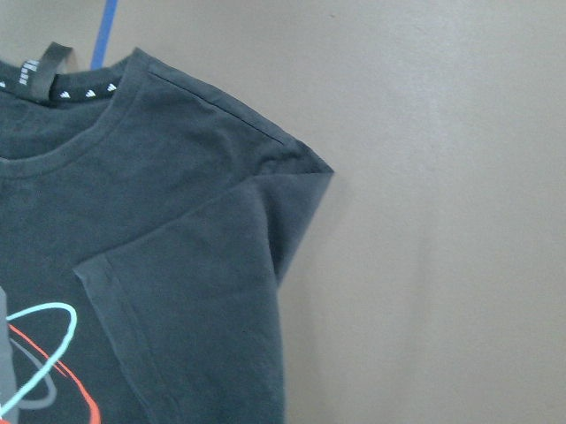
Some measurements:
How far apart, point to point, are the spot at pixel x=534, y=347 and the spot at pixel x=139, y=251 in m? No need to be exact. ~0.29 metres
Give the depth of the spot at pixel x=534, y=347 relative to the camera. In m, please. No need to be exact. ~0.28 metres
Estimate the true distance between the spot at pixel x=355, y=355 and the spot at pixel x=66, y=305. In m, please. No need to be exact. ~0.21 metres
How far does the spot at pixel x=355, y=355 lie from the point of view of this shot in m? No need to be exact. ~0.28 metres
